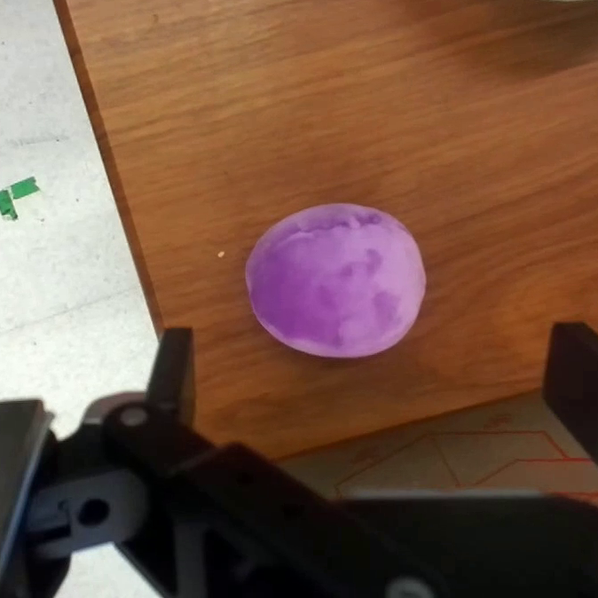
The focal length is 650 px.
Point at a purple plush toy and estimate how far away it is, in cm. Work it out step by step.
Location: (333, 268)
Edge pixels: (247, 280), (425, 280)
Span in pixels = 425 - 247 = 178 px
True span ≈ 6.7 cm
Distance = focal length × true span / span in pixels = 650 × 6.7 / 178 = 24.5 cm
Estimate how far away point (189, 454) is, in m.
0.10
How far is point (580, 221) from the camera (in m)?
0.29
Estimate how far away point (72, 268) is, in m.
1.04
